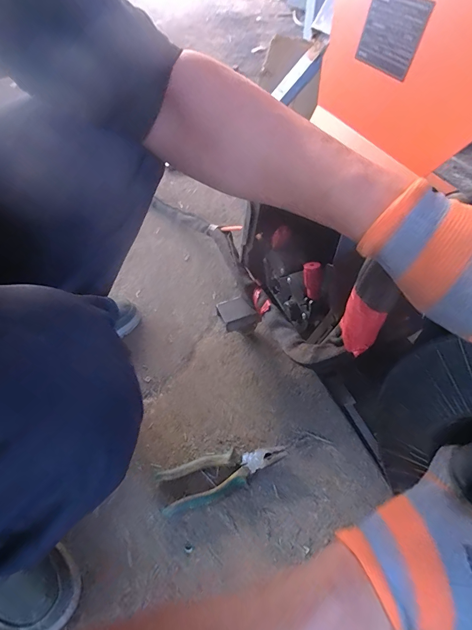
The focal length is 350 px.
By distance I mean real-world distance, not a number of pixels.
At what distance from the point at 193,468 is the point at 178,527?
0.08m

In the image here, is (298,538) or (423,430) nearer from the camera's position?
(423,430)

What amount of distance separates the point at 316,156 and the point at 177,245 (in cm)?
69.9

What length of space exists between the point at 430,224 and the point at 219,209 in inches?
34.73

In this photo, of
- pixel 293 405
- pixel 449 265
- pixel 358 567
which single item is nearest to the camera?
pixel 449 265

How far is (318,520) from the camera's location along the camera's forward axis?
1.659 ft

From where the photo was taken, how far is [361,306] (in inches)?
12.96

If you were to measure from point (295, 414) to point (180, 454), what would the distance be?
204mm

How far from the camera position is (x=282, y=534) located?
494 mm

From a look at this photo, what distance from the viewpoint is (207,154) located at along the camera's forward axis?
0.30m

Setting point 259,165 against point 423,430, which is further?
point 423,430

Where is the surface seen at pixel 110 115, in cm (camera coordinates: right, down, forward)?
(-22.4, -35.4, 62.6)

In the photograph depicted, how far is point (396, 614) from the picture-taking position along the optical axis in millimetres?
236

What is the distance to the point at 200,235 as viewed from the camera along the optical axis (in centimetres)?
92.5

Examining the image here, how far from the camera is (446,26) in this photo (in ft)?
0.94

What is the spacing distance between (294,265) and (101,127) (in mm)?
431

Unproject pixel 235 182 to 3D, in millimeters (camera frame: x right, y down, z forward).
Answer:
(0, -111, 296)

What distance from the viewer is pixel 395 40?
0.33 m

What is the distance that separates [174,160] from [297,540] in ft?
1.66

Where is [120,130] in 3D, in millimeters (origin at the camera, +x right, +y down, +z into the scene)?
(-207, -332, 633)

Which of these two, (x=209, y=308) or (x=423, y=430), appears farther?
(x=209, y=308)

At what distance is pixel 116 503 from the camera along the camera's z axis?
515 millimetres

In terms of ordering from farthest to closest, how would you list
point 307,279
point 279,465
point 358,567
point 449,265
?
1. point 279,465
2. point 307,279
3. point 358,567
4. point 449,265
